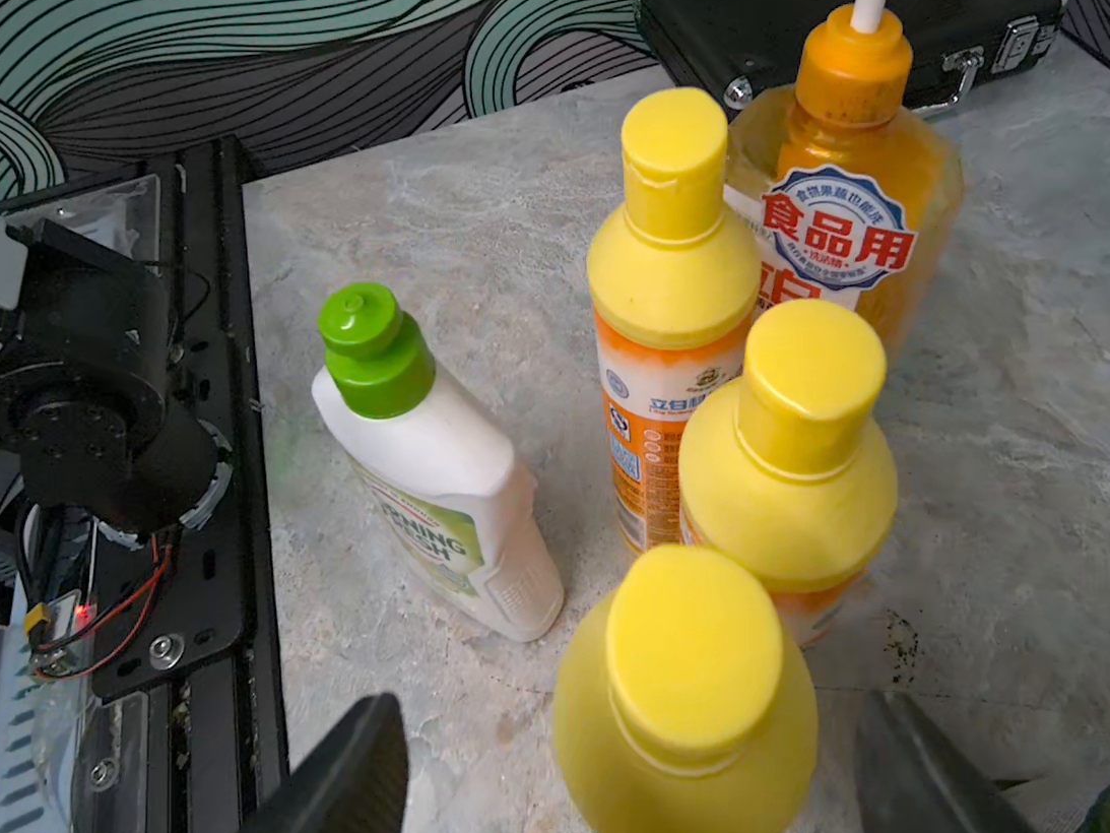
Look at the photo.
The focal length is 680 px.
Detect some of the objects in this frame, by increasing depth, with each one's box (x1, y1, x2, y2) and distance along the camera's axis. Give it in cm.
1. yellow bottle: [680, 300, 897, 646], 14.6 cm
2. yellow bottle: [587, 88, 760, 551], 19.1 cm
3. green bottle red cap: [318, 282, 436, 419], 20.5 cm

